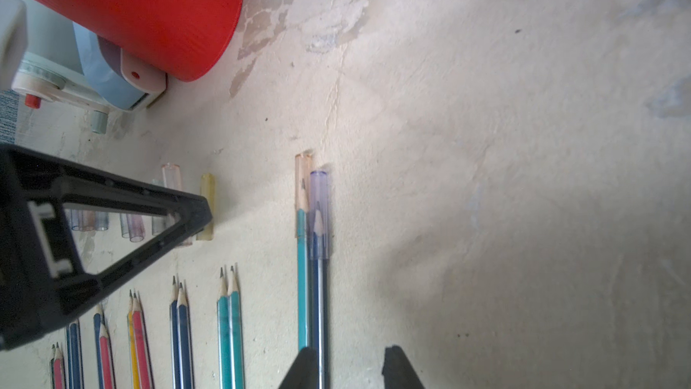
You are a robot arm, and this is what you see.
what's the side-to-side gap from the fingers to the dark blue pencil at <319, 309>
Answer:
1.8 cm left
How far off are the gripper fingertips from the teal pencil at <302, 290>?
[A] 10.5 cm [B] 6.1 cm
Answer:
[B] 6.1 cm
Quick one: depth of the dark blue pencil at <319, 309>?
[A] 29.8 cm [B] 14.5 cm
Answer:
[B] 14.5 cm
